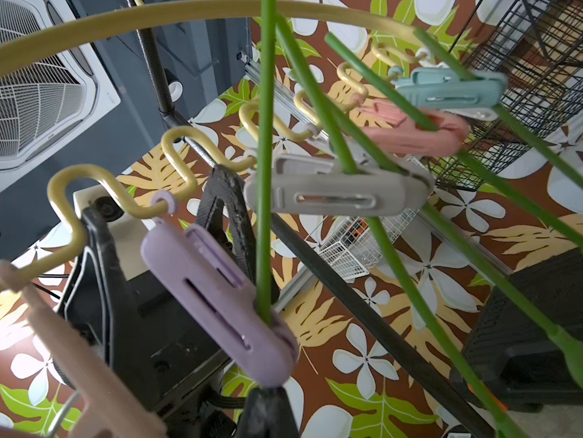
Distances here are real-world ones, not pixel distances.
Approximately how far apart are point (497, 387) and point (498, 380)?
1.6 cm

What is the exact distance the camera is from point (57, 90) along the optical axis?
5.089 ft

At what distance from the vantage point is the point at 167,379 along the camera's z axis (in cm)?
13.3

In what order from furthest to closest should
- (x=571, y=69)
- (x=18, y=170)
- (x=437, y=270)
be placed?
(x=18, y=170) → (x=437, y=270) → (x=571, y=69)

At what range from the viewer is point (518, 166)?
1.939 ft

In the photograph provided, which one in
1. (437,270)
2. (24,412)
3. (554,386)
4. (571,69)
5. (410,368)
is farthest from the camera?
(437,270)

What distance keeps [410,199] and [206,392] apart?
0.491 ft

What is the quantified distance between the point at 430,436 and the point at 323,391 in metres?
0.239

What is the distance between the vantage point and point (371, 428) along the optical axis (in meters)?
0.632

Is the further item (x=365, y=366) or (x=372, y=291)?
(x=372, y=291)

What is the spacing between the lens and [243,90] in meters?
0.920

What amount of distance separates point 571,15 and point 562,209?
12.30 inches

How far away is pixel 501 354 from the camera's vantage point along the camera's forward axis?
19.81 inches

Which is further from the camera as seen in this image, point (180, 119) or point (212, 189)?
point (180, 119)

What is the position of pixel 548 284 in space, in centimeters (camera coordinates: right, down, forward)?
(43.4, 10.5, 54.5)

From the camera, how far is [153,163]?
0.794 metres

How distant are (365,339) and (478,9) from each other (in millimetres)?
595

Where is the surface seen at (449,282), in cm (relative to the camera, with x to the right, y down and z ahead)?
(38.9, 14.8, 77.5)

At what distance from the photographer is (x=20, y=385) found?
569 millimetres

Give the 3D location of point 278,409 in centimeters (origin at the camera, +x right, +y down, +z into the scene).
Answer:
(-0.4, 4.9, 7.9)

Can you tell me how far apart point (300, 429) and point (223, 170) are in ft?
2.119

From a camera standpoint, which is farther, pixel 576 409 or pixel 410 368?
pixel 576 409

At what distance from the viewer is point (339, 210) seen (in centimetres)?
11.0
